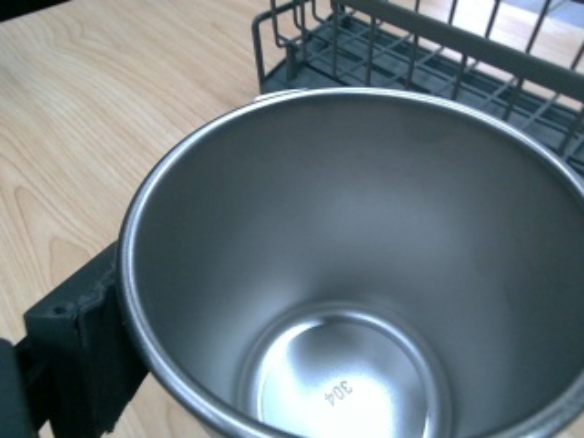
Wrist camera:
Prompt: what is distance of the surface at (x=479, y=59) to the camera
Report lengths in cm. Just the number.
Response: 16.2

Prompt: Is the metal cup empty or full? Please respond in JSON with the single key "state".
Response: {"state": "empty"}

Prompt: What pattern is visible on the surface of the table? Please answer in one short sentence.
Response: The table has a light wood-grain pattern.

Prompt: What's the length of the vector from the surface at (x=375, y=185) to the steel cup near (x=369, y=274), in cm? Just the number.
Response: 2.8

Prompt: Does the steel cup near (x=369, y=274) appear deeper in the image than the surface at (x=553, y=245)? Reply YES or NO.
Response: YES

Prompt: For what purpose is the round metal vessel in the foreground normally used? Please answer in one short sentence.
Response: It is normally used for holding drinks.

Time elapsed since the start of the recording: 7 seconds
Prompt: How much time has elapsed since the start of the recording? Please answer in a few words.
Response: 7 seconds

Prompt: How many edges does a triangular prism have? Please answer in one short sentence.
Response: A triangular prism has nine edges.

